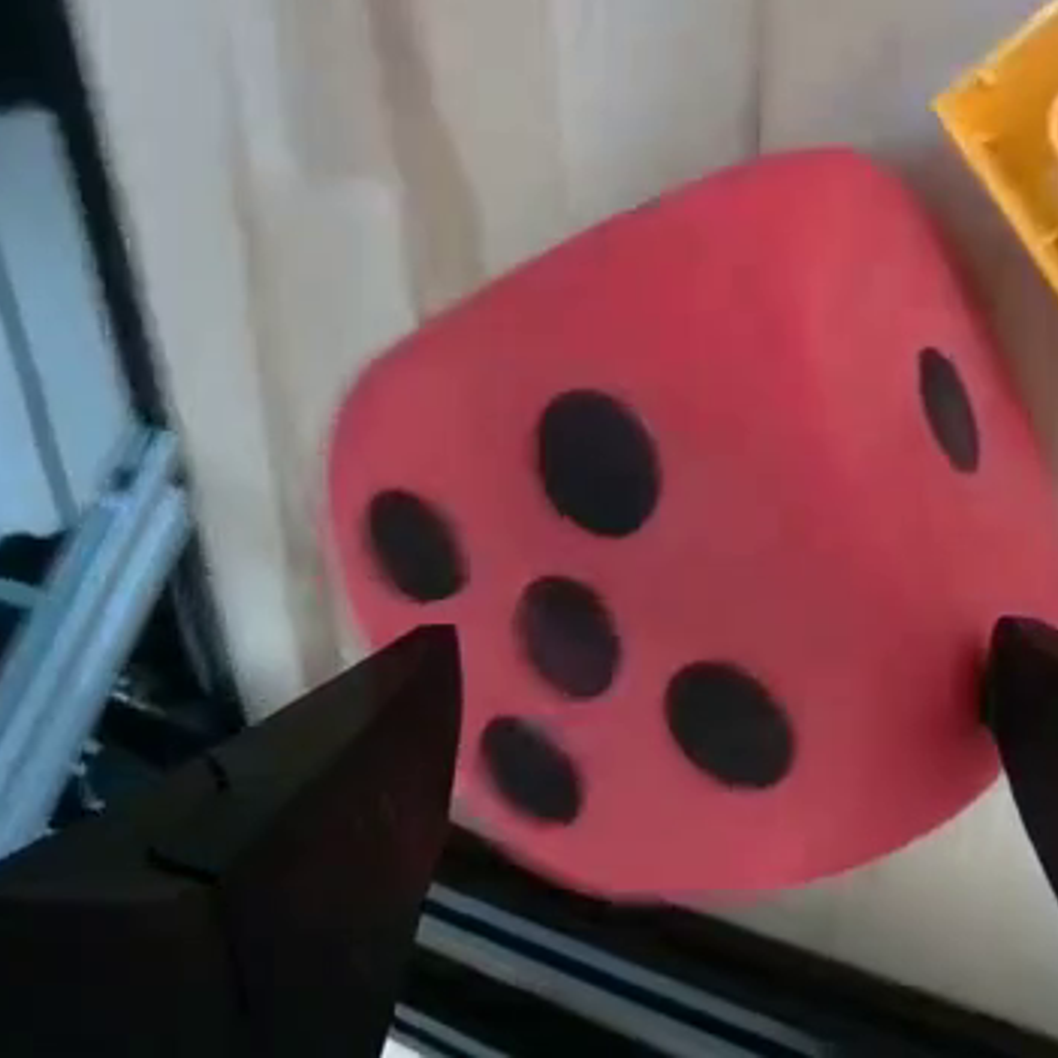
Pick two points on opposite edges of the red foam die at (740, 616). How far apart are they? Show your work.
Physical size ≈ 7.7 cm
Endpoints: (555, 245), (864, 863)
Apparent size = √((864 - 555)² + (863 - 245)²) = 691 px
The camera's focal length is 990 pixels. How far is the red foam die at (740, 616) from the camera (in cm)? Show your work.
Distance = focal length · physical size / apparent size = 990 · 7.7 / 691 = 11.0 cm
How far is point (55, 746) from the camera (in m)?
0.26
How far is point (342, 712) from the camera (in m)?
0.08
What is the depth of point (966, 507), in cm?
11.9
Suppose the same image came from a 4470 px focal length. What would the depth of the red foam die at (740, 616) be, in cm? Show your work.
Distance = focal length · physical size / apparent size = 4470 · 7.7 / 691 = 49.8 cm
